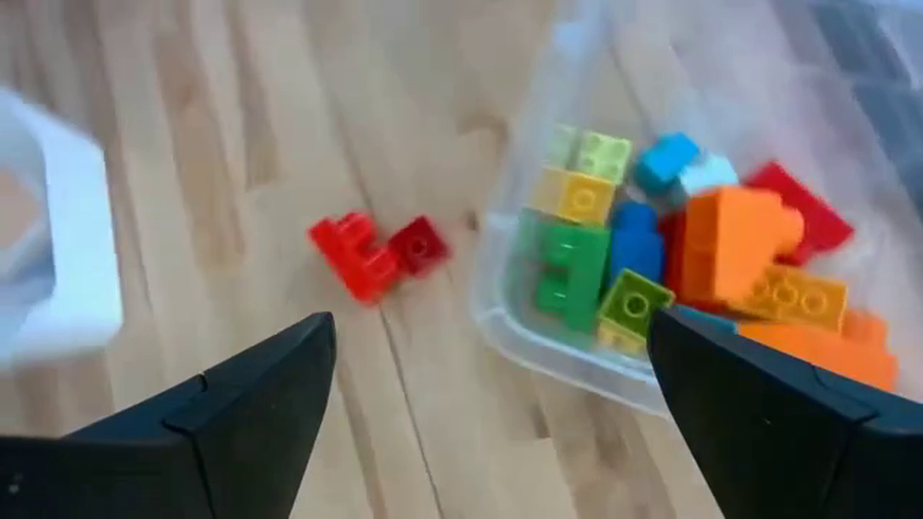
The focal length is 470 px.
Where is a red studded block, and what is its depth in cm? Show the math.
Pixel: (418, 245)
Opposite edges: (403, 227), (432, 265)
Size in the image = √((432 - 403)² + (265 - 227)²) = 48 px
Actual size ≈ 3.3 cm
Depth = focal length × actual size / size in the image = 470 × 3.3 / 48 = 32.3 cm
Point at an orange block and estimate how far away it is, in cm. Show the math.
Pixel: (744, 229)
Opposite edges: (739, 298), (746, 187)
Size in the image = √((746 - 739)² + (298 - 187)²) = 111 px
Actual size ≈ 6.1 cm
Depth = focal length × actual size / size in the image = 470 × 6.1 / 111 = 25.8 cm
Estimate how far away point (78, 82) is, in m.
0.411
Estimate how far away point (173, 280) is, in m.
0.367
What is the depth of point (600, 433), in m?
0.303
